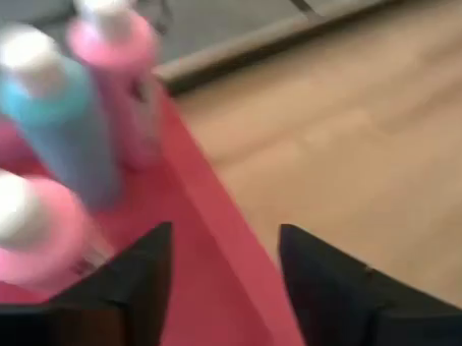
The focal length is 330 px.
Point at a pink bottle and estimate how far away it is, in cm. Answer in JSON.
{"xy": [112, 37], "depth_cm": 18.6}
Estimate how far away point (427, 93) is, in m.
0.374
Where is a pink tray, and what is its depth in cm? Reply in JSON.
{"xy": [230, 321], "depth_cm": 26.0}
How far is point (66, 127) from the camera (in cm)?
18.7
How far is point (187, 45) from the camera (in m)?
0.379
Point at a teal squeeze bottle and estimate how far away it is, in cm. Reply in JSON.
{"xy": [45, 95], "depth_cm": 17.4}
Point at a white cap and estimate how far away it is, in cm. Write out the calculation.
Position in the image: (22, 49)
Opposite edges: (13, 77), (47, 35)
Size in pixels = sqrt((47 - 13)^2 + (77 - 35)^2) = 54 px
Physical size: about 2.7 cm
Distance from the camera = focal length * physical size / size in pixels = 330 * 2.7 / 54 = 16.5 cm
